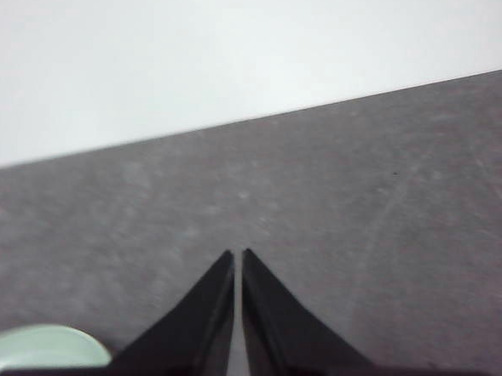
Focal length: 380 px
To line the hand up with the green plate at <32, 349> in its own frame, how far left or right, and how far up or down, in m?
0.171 meters left, then 0.185 meters down
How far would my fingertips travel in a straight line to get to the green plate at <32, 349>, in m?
0.291 meters
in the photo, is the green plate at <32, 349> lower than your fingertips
yes
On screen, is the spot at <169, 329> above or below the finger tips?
below
